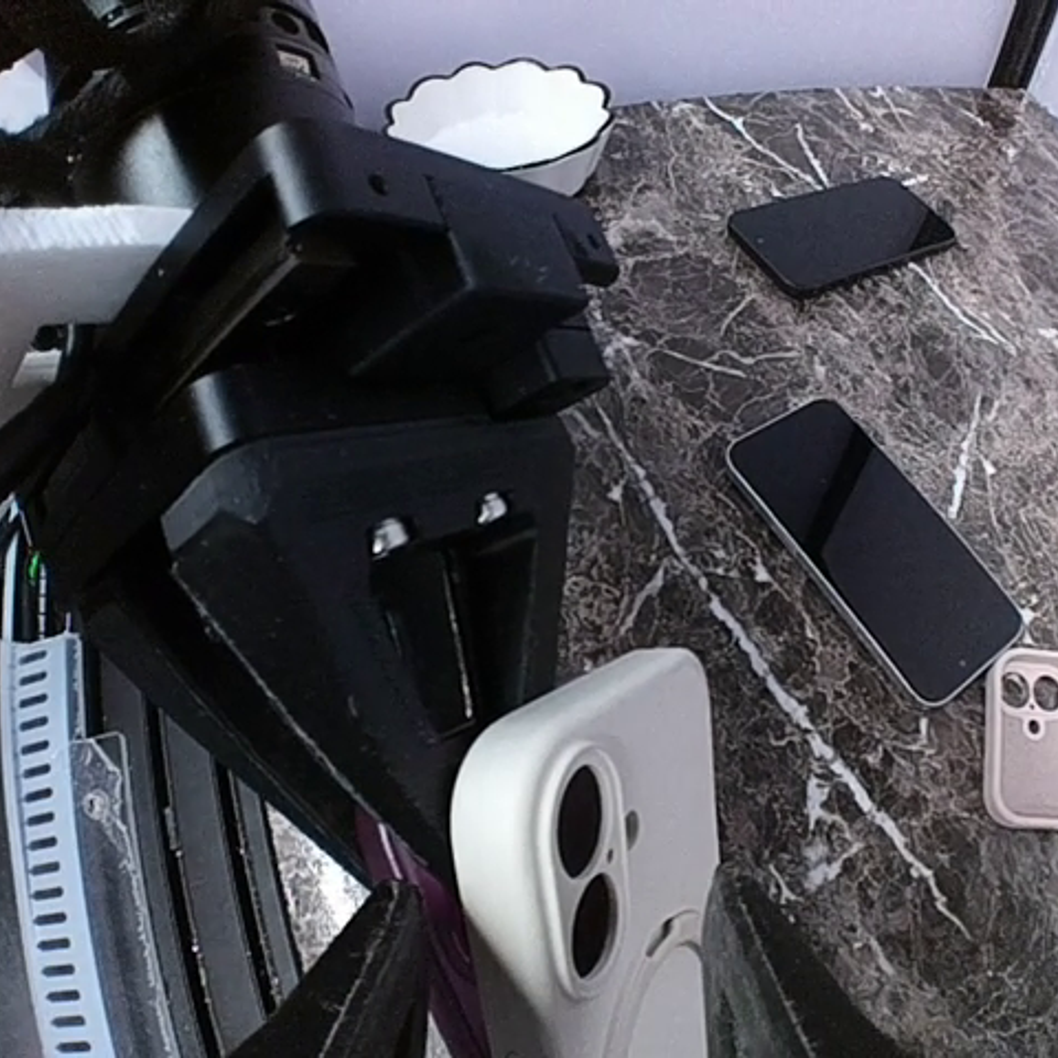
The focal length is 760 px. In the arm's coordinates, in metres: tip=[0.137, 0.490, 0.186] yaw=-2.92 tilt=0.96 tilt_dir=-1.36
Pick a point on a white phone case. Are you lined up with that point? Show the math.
White phone case: pixel (587, 909)
Going straight down, the gripper lands at: (565, 914)
Offset right in the picture ~ 0.003 m
Offset up in the picture ~ 0.000 m
Picture right, in the arm's axes = (cos(yaw), sin(yaw)) = (cos(-2.92), sin(-2.92)) = (-0.976, -0.220)
Picture up, in the arm's axes = (-sin(yaw), cos(yaw)) = (0.220, -0.976)
Move = offset right * picture right + offset up * picture up = 0.003 * (-0.976, -0.220) + 0.000 * (0.220, -0.976) = (-0.003, -0.001) m
Target = tip + move = (0.137, 0.490) + (-0.003, -0.001) = (0.134, 0.489) m
Length of the move = sqrt((-0.003)**2 + (-0.001)**2) = 0.003 m
Lined up (within 0.02 m)? 0.003 < 0.02, so yes
